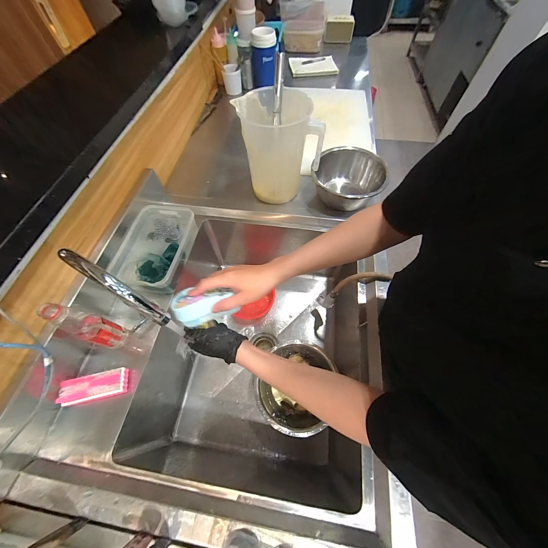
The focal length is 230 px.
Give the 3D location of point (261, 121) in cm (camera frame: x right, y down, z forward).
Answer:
(-3.8, -45.0, 68.3)

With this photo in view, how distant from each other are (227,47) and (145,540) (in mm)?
1641

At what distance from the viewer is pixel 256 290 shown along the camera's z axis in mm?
402

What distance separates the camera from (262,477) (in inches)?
22.78

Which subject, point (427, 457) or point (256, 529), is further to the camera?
point (256, 529)

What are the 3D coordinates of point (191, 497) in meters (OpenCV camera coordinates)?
(-0.156, 0.421, 0.435)

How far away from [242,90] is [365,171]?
87.4cm

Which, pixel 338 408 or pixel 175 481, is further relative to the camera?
pixel 175 481

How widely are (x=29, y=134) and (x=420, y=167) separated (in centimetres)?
191.8

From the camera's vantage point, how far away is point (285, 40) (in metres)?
1.331

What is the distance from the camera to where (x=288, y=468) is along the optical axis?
0.662 metres

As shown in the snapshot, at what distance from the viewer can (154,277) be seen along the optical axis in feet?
2.028

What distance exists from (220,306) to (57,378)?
441 mm

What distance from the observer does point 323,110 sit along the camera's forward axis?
0.997m

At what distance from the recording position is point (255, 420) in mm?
749

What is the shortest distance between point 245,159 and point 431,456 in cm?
150.1

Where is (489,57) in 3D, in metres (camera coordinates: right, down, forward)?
(1.523, -1.529, 1.631)

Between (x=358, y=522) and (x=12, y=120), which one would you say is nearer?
(x=358, y=522)

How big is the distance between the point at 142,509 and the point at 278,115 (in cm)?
92.9

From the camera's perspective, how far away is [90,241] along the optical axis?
58.7cm

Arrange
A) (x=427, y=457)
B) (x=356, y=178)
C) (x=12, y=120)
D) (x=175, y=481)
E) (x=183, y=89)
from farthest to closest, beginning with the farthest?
1. (x=12, y=120)
2. (x=183, y=89)
3. (x=356, y=178)
4. (x=175, y=481)
5. (x=427, y=457)

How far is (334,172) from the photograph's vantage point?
31.75 inches

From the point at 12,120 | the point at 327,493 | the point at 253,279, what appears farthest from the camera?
the point at 12,120
